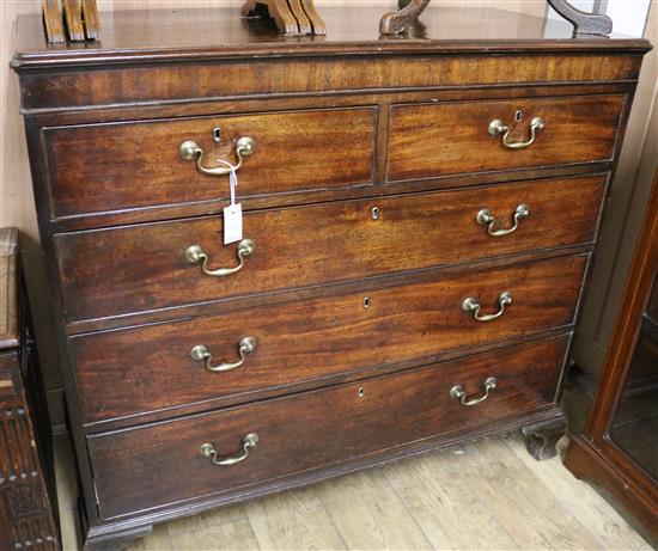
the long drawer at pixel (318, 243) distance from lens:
198 centimetres.
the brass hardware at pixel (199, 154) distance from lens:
181 centimetres.
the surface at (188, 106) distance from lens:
178 centimetres.
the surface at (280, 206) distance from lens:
192 centimetres.
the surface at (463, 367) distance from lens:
229 centimetres.
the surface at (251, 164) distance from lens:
186 centimetres.
